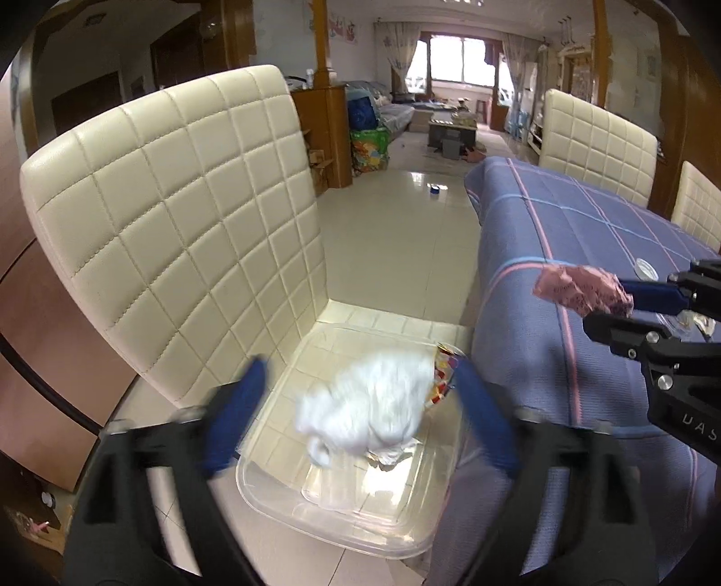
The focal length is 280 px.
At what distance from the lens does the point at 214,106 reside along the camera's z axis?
0.818ft

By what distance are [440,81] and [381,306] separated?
18.387 feet

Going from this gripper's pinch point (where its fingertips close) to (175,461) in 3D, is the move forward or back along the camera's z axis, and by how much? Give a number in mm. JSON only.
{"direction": "back", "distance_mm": 81}

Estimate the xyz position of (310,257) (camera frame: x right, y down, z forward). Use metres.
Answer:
(-0.090, -0.059, 0.502)

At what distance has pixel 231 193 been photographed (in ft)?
1.017

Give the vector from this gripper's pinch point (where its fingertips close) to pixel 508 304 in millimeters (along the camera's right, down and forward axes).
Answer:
(131, -22, 88)

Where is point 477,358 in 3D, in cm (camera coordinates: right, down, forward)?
(11.7, 6.8, 25.3)

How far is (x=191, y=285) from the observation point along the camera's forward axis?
0.276 m

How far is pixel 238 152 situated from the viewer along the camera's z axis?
301 millimetres

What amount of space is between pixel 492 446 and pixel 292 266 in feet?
1.414

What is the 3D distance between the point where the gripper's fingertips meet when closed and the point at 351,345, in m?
0.432

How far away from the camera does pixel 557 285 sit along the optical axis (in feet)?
0.375

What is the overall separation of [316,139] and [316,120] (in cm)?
16.4

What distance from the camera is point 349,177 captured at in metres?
2.270

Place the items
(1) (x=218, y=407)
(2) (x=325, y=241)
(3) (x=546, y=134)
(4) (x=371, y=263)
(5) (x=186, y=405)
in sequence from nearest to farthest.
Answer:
(1) (x=218, y=407) < (5) (x=186, y=405) < (3) (x=546, y=134) < (4) (x=371, y=263) < (2) (x=325, y=241)

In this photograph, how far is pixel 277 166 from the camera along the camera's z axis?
1.202 ft

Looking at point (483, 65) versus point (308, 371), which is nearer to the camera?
point (308, 371)

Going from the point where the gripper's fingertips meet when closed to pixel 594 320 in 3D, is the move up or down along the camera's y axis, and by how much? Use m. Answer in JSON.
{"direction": "up", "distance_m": 0.019}

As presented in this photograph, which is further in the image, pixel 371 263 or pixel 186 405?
pixel 371 263

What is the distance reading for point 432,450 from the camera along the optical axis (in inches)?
14.73

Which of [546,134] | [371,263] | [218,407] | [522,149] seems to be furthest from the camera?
[522,149]

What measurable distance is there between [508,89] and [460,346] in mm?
6038

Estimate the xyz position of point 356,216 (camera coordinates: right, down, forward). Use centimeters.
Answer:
(-2.1, -51.0, 188.9)

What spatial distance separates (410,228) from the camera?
1.745 m

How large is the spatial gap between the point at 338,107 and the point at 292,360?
2005 millimetres

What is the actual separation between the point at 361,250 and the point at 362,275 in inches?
8.53

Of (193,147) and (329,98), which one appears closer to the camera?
(193,147)
